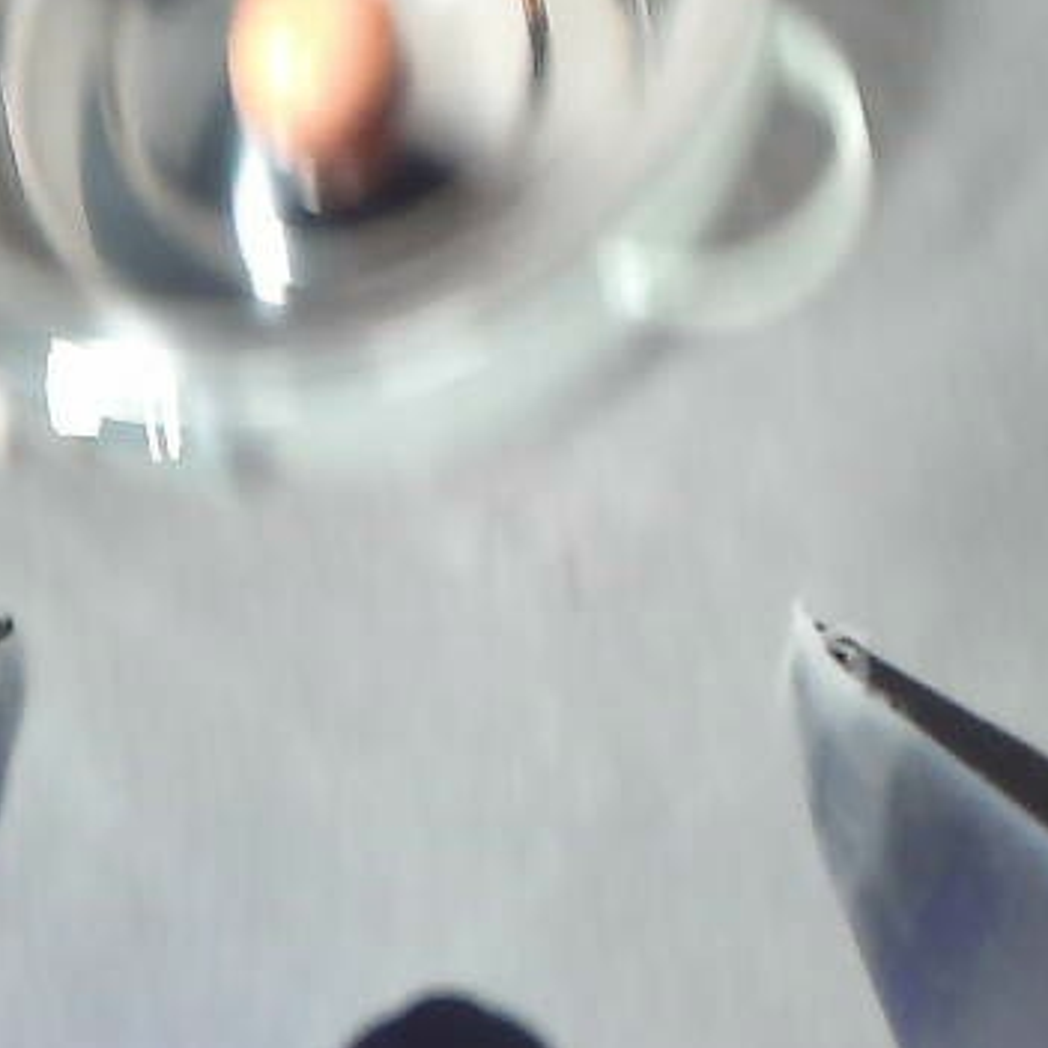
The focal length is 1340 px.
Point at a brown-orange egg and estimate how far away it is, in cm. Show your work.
Position in the image: (309, 40)
Endpoints: (228, 61), (398, 61)
Apparent span = 398 - 228 = 170 px
True span ≈ 4.9 cm
Depth = focal length · true span / apparent span = 1340 · 4.9 / 170 = 38.6 cm
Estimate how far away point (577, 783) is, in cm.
39.0
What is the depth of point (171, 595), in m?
0.41
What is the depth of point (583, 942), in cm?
38.3
